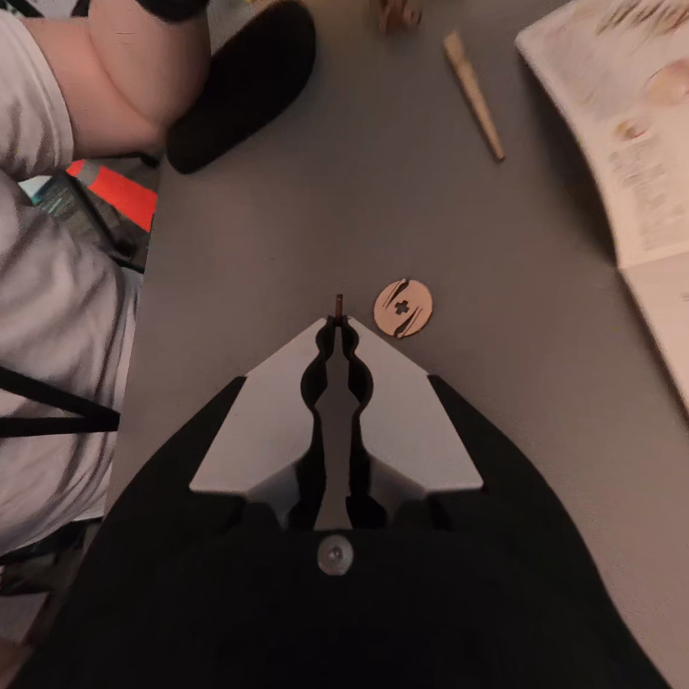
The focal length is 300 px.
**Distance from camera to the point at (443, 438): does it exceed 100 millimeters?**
no

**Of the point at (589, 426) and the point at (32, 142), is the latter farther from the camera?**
yes

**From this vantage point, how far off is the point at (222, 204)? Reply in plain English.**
Depth: 267 millimeters.

